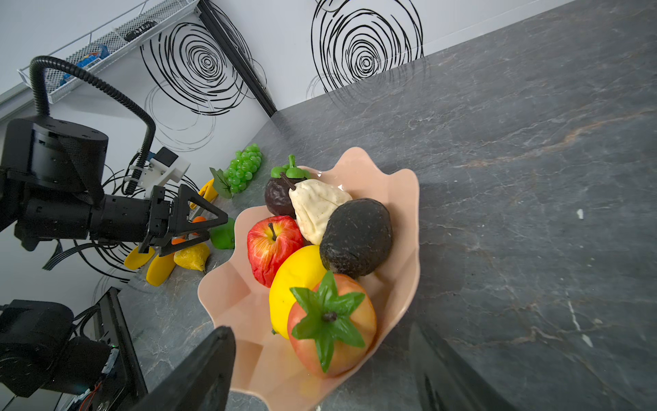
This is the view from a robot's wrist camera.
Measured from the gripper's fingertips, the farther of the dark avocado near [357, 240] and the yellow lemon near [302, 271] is the yellow lemon.
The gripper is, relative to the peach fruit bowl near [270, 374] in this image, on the right.
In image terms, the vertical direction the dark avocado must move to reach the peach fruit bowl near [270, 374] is down.
